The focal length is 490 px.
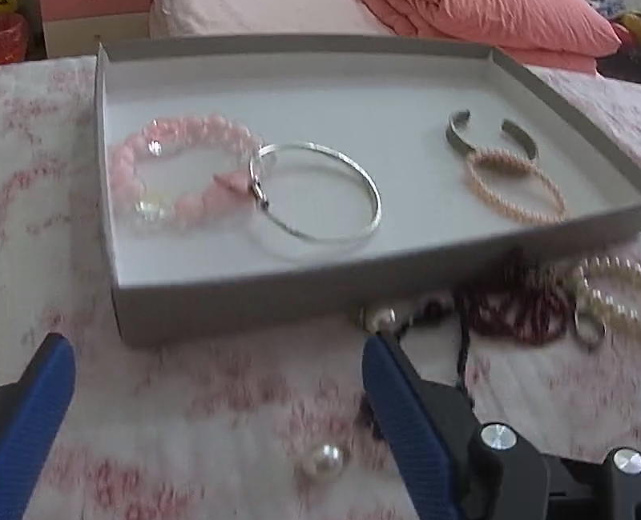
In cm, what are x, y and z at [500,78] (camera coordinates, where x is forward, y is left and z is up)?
(38.4, -16.1, 15.0)

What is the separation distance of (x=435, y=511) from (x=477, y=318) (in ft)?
0.468

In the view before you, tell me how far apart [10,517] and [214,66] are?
303mm

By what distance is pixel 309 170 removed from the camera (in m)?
0.262

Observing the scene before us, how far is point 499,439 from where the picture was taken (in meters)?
0.081

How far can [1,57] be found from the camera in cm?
140.2

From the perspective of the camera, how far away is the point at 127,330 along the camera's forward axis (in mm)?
160

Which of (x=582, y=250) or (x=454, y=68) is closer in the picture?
(x=582, y=250)

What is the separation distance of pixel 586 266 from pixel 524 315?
0.067 metres

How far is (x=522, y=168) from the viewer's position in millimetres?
289

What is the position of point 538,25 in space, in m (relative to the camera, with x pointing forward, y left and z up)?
(1.132, -0.623, 0.603)

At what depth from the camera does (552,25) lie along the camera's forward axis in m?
1.146

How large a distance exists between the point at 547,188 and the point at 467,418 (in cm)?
25.1

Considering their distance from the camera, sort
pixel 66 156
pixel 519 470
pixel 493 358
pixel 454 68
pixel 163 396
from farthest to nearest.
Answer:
pixel 454 68 > pixel 66 156 > pixel 493 358 > pixel 163 396 > pixel 519 470

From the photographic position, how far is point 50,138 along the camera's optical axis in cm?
24.6

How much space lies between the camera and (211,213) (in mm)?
219

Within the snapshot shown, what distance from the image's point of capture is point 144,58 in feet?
0.934

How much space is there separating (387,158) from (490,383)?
0.485ft

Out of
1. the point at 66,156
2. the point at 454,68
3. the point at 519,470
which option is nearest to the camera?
the point at 519,470

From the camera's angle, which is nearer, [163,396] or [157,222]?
[163,396]

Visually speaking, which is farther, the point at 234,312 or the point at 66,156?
the point at 66,156

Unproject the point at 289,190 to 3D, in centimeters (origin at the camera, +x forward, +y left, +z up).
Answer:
(24.7, 1.5, 3.5)
